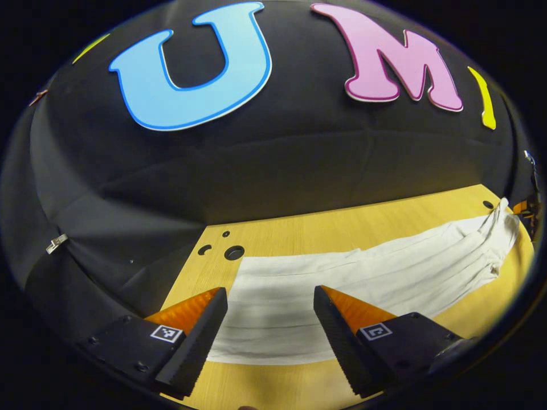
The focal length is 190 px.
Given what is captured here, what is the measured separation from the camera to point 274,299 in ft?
0.96

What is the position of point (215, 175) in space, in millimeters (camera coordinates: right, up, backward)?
(-128, 76, -384)

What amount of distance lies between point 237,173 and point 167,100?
23.2 cm

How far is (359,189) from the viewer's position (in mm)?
419

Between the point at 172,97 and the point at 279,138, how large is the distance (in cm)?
22.5

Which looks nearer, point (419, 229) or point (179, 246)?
point (419, 229)

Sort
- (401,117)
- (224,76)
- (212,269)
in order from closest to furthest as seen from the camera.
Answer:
1. (224,76)
2. (401,117)
3. (212,269)

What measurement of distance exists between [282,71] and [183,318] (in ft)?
1.21

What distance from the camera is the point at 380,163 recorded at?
1.161 ft

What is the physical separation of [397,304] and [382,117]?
1.282 feet

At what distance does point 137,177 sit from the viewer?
0.36 m

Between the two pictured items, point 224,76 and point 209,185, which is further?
point 209,185

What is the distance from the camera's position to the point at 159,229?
492 millimetres

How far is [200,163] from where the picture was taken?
1.172 feet

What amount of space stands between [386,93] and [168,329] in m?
0.44

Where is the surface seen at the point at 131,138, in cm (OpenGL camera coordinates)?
(-30.9, 16.9, -28.5)

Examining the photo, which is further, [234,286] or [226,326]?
[234,286]

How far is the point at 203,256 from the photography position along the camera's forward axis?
1.462 feet

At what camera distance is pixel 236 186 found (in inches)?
16.37

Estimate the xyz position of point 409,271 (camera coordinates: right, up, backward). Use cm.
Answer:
(26.9, -14.8, -26.2)

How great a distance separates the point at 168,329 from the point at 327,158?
38.2cm

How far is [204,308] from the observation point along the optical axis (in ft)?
0.34

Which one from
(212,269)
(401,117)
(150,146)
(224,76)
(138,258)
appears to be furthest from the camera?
(138,258)
